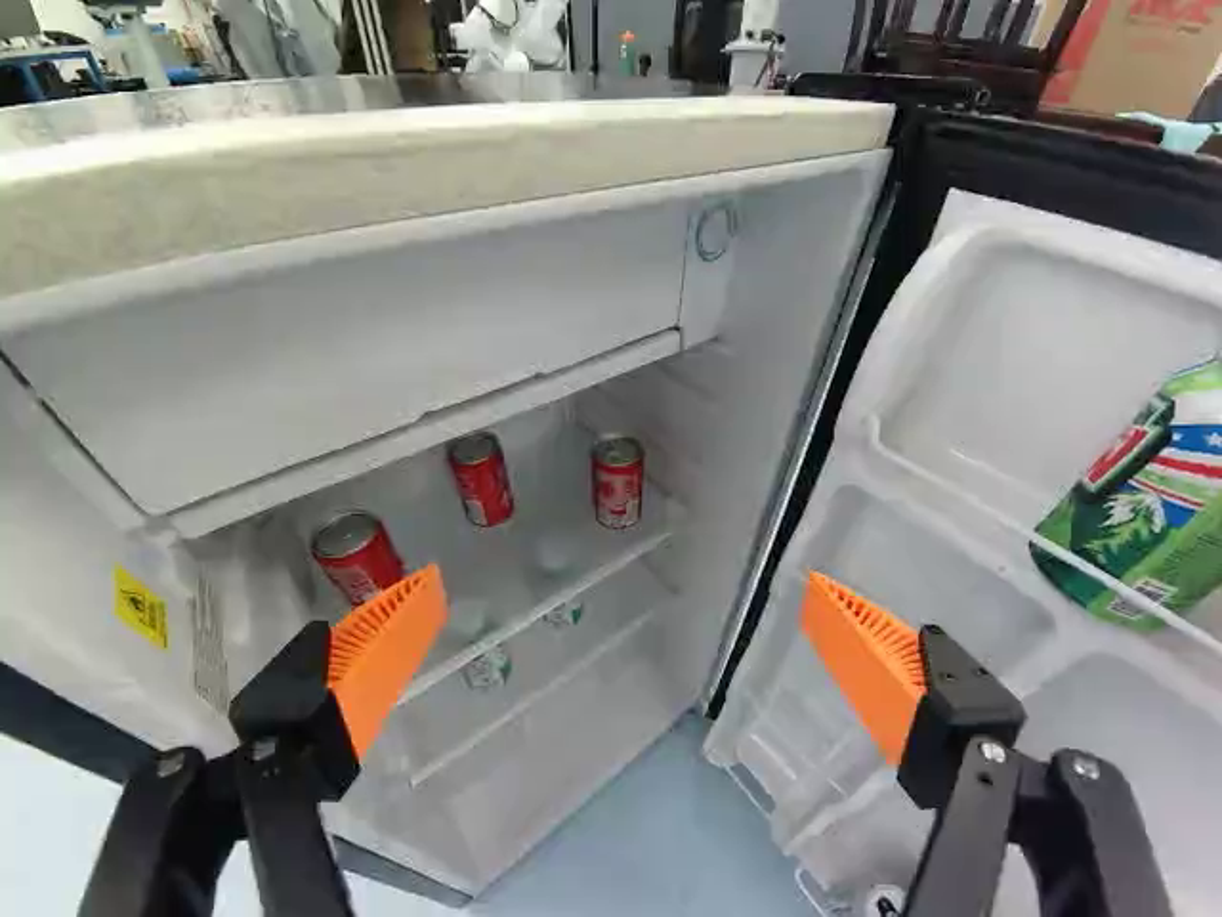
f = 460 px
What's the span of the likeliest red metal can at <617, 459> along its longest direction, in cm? Approx. 10.4cm
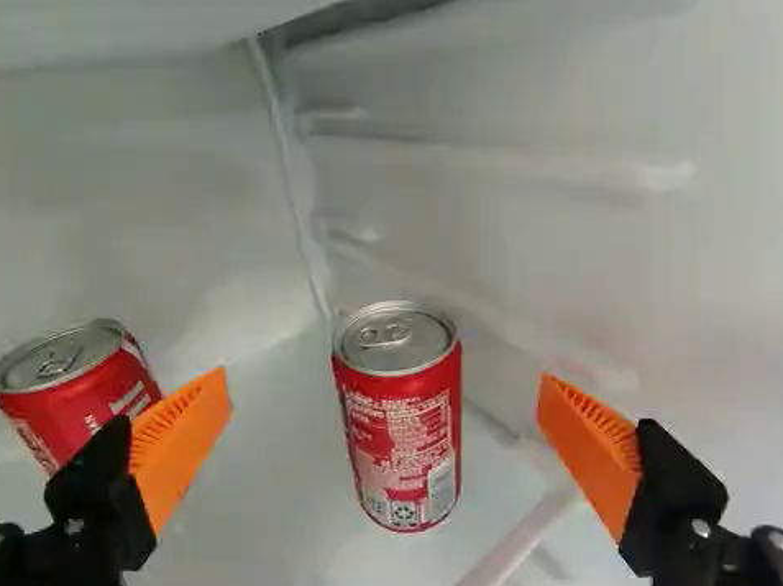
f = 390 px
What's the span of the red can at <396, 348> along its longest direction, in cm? Approx. 11.0cm
